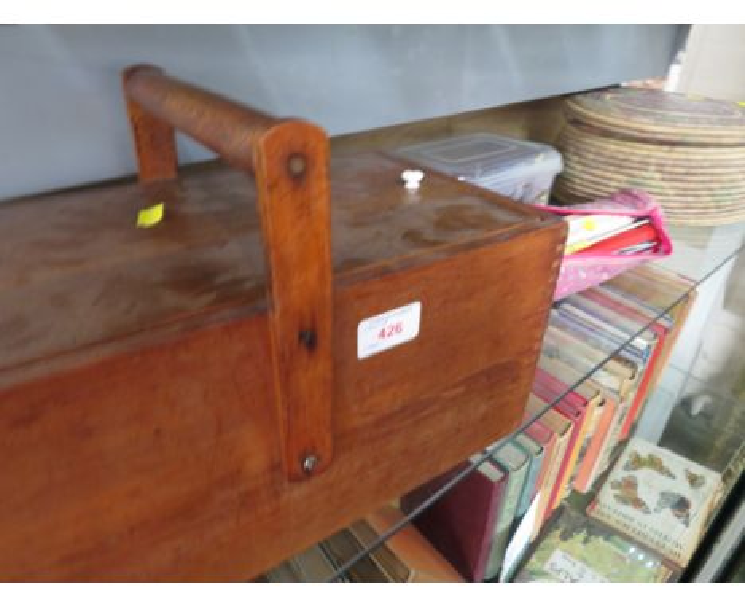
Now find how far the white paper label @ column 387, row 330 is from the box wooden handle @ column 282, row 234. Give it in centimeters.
roughly 9.2 cm
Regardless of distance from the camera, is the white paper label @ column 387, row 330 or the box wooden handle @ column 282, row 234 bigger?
the box wooden handle
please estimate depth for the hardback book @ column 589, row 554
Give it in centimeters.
roughly 77.0 cm
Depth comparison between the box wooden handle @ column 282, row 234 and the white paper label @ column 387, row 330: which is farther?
the white paper label
